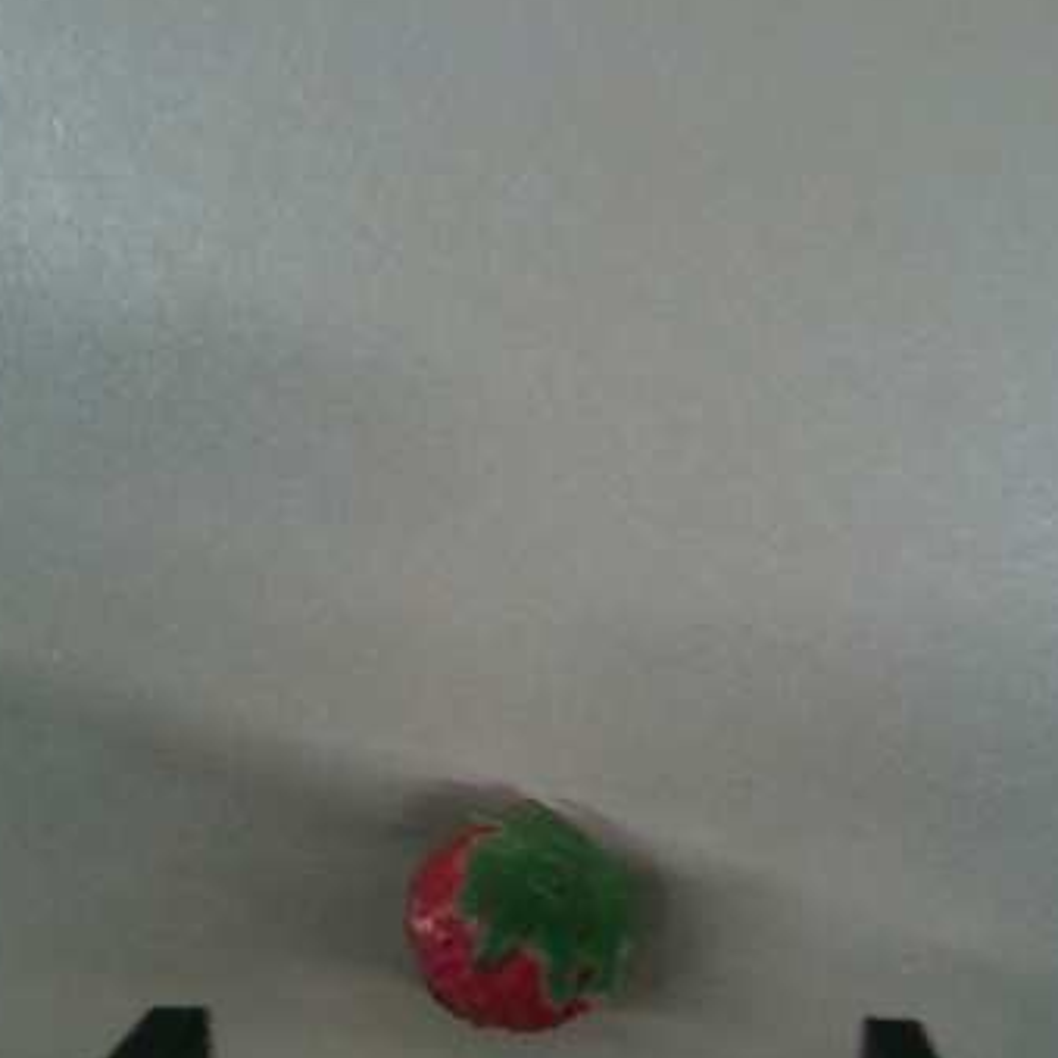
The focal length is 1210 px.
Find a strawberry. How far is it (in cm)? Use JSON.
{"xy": [522, 912], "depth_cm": 16.1}
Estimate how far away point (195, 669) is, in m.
0.18
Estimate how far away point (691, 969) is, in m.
0.19
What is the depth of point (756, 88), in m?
0.17
